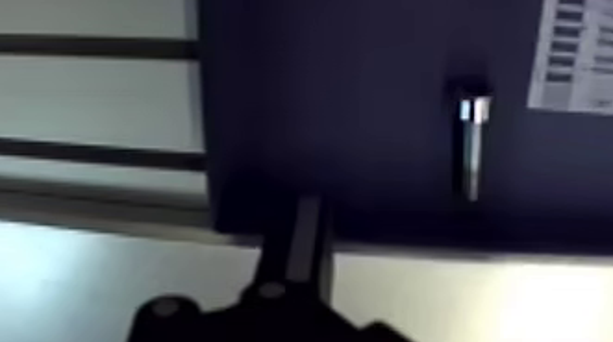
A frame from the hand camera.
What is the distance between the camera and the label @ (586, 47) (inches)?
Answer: 9.5
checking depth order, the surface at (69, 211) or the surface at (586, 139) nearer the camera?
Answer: surface at (586, 139)
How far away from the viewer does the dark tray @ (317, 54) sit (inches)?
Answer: 10.1
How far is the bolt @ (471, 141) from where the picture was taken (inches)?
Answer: 10.1
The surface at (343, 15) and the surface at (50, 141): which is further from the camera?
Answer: surface at (50, 141)
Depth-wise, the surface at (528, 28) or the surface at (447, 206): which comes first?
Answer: surface at (528, 28)
